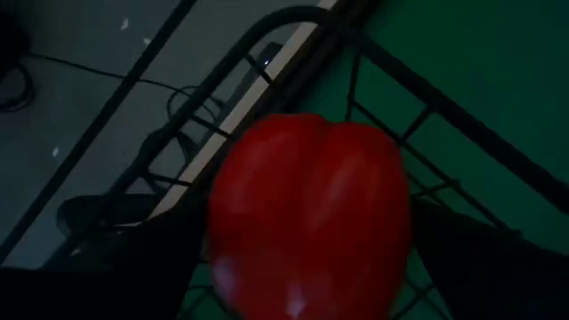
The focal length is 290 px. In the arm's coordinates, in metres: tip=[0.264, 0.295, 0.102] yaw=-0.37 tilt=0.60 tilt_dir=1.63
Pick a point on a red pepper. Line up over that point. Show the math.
Red pepper: pixel (309, 213)
Going straight down, the gripper lands at: (313, 212)
Gap right in the picture ≈ 0.004 m
Gap up in the picture ≈ -0.001 m
Picture right, in the arm's axes = (cos(yaw), sin(yaw)) = (cos(-0.37), sin(-0.37)) = (0.932, -0.362)
Picture up, in the arm's axes = (-sin(yaw), cos(yaw)) = (0.362, 0.932)
Move = gap right × picture right + gap up × picture up = 0.004 × (0.932, -0.362) + (-0.001) × (0.362, 0.932) = (0.003, -0.002) m
Target = tip + move = (0.264, 0.295) + (0.003, -0.002) = (0.267, 0.293) m
Distance to move = √(0.003² + (-0.002)²) = 0.004 m
Lined up already (within 0.02 m)? 0.004 < 0.02, so yes
